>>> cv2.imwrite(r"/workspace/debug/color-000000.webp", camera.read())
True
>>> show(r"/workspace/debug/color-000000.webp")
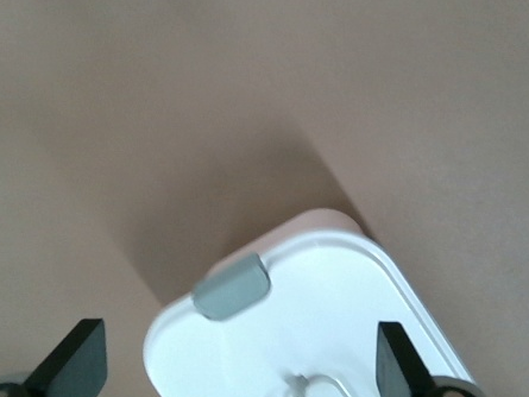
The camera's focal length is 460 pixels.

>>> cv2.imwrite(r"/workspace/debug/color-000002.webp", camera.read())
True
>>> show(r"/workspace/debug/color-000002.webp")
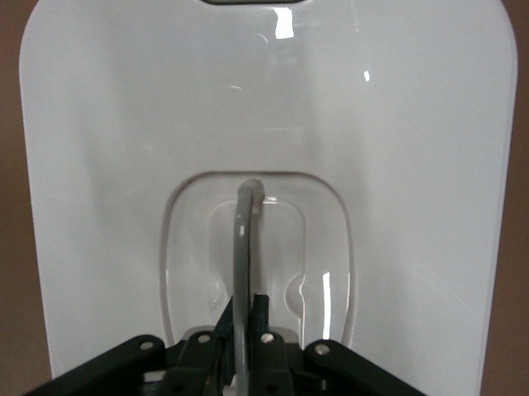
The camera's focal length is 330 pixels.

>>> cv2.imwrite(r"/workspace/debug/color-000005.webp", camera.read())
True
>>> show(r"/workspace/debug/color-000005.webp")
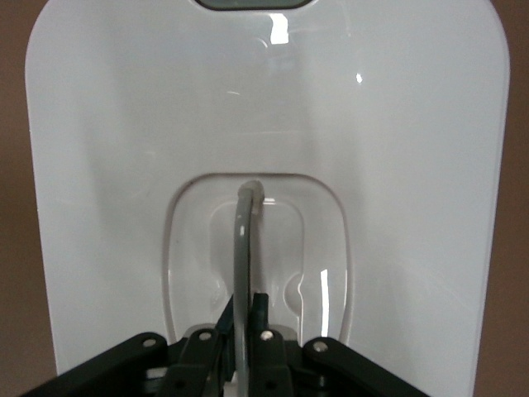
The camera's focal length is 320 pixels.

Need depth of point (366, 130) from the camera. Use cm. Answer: It's roughly 17.2 centimetres from the lens.
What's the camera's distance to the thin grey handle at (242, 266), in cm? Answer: Depth: 13.1 centimetres.
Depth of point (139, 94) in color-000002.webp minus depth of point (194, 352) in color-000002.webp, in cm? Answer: 22.2 centimetres, approximately.
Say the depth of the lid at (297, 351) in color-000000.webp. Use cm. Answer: Its depth is about 38.7 centimetres.
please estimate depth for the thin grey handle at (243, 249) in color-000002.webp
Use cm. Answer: Estimated at 19.2 centimetres.
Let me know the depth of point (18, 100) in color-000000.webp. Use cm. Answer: Its depth is about 49.8 centimetres.
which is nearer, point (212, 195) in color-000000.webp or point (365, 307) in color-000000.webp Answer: Pretty sure it's point (365, 307) in color-000000.webp.
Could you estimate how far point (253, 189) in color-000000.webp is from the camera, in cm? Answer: 50.0 centimetres, roughly.
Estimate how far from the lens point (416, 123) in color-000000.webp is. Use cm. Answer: It's roughly 46.0 centimetres from the lens.
